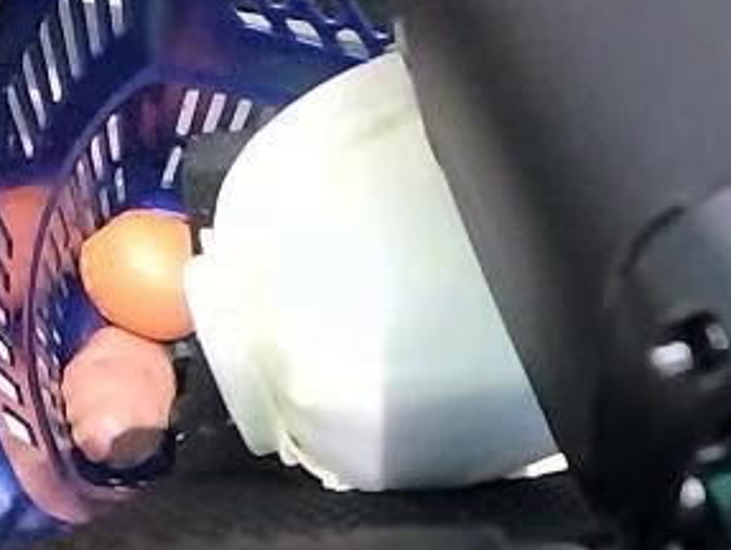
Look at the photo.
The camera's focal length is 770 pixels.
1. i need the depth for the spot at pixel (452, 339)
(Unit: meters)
Maybe 0.080 m.
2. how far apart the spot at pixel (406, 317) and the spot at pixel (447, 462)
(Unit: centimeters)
Estimated: 1.6 cm.
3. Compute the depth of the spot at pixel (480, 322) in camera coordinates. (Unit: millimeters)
I'd say 80 mm.
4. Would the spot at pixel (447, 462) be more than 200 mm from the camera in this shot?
no
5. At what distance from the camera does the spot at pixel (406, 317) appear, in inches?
It's 3.2 in away.
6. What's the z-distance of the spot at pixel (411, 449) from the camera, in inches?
Roughly 3.2 in from the viewpoint.
